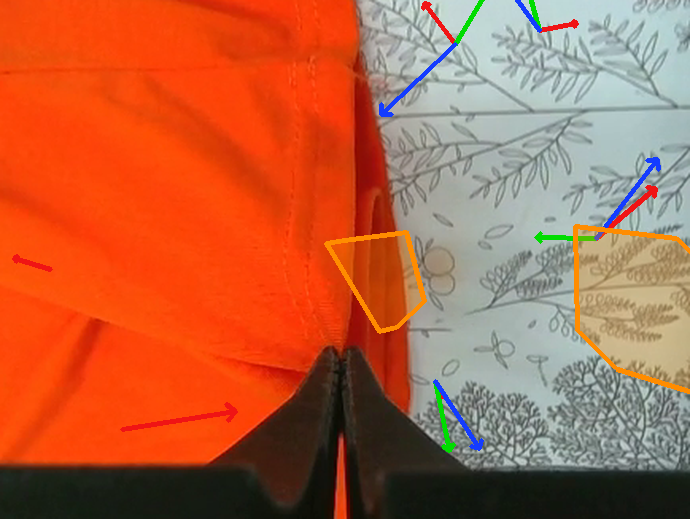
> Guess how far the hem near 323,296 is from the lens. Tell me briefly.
About 19.0 cm.
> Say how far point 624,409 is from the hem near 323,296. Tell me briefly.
roughly 10.6 cm
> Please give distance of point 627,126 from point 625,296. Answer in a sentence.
The distance is about 5.2 cm.
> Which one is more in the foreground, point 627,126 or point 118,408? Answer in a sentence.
Point 627,126 is nearer.
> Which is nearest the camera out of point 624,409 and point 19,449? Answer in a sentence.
That's point 624,409.
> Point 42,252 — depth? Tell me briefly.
Around 22.0 cm.
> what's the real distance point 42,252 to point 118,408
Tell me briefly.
About 6.6 cm, straight-line.
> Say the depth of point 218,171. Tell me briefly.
Somewhere near 20.3 cm.
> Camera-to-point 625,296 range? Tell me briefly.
Close to 19.5 cm.
